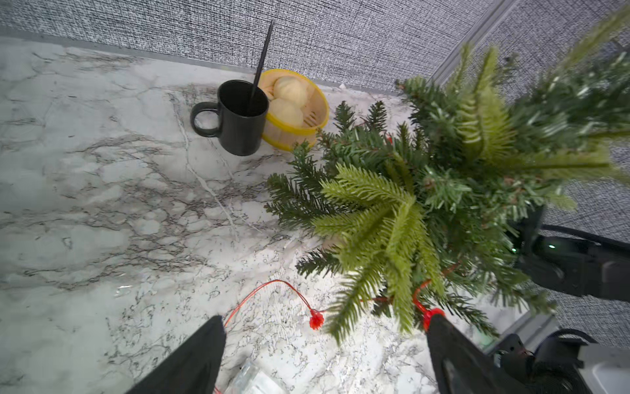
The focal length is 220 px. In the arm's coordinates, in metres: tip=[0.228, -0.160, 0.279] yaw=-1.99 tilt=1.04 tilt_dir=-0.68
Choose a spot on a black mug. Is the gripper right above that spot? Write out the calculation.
Black mug: pixel (241, 123)
Spot straight below the gripper: (243, 331)
Error right in the picture ≈ -0.060 m
Error up in the picture ≈ 0.271 m
Picture right, in the arm's axes = (cos(yaw), sin(yaw)) = (cos(-1.99), sin(-1.99)) = (-0.407, -0.913)
Picture up, in the arm's axes = (-sin(yaw), cos(yaw)) = (0.913, -0.407)
Move = error right × picture right + error up × picture up = -0.060 × (-0.407, -0.913) + 0.271 × (0.913, -0.407) = (0.272, -0.056) m
New position = tip + move = (0.228, -0.160) + (0.272, -0.056) = (0.500, -0.216) m
Length of the move = √(0.272² + (-0.056)²) = 0.278 m
Lined up (within 0.02 m)? 0.278 ≥ 0.02, so no
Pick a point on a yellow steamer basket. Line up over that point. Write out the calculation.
Yellow steamer basket: pixel (281, 134)
Spot straight below the gripper: (243, 331)
Error right in the picture ≈ 0.012 m
Error up in the picture ≈ 0.316 m
Picture right, in the arm's axes = (cos(yaw), sin(yaw)) = (cos(-1.99), sin(-1.99)) = (-0.407, -0.913)
Picture up, in the arm's axes = (-sin(yaw), cos(yaw)) = (0.913, -0.407)
Move = error right × picture right + error up × picture up = 0.012 × (-0.407, -0.913) + 0.316 × (0.913, -0.407) = (0.284, -0.140) m
New position = tip + move = (0.228, -0.160) + (0.284, -0.140) = (0.512, -0.300) m
Length of the move = √(0.284² + (-0.140)²) = 0.317 m
Lined up before moving (within 0.02 m)? 0.317 ≥ 0.02, so no
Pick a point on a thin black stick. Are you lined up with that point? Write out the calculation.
Thin black stick: pixel (263, 55)
Spot straight below the gripper: (243, 331)
Error right in the picture ≈ -0.048 m (measured parallel to the ground, though from here the point appears right of the landing spot)
Error up in the picture ≈ 0.364 m
Picture right, in the arm's axes = (cos(yaw), sin(yaw)) = (cos(-1.99), sin(-1.99)) = (-0.407, -0.913)
Picture up, in the arm's axes = (-sin(yaw), cos(yaw)) = (0.913, -0.407)
Move = error right × picture right + error up × picture up = -0.048 × (-0.407, -0.913) + 0.364 × (0.913, -0.407) = (0.352, -0.104) m
New position = tip + move = (0.228, -0.160) + (0.352, -0.104) = (0.580, -0.264) m
Length of the move = √(0.352² + (-0.104)²) = 0.367 m
Lined up (within 0.02 m)? 0.367 ≥ 0.02, so no
